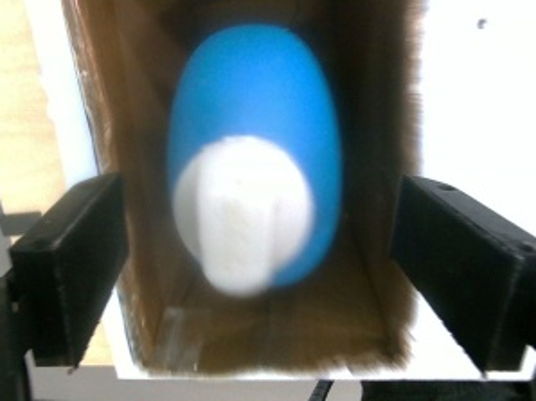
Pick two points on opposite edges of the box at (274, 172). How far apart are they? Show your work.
Actual size ~ 9.0 cm
Opposite edges: (119, 172), (414, 172)
Size in pixels = 414 - 119 = 295 px
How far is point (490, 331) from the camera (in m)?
0.072
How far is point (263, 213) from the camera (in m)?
0.096
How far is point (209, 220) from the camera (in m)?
0.099
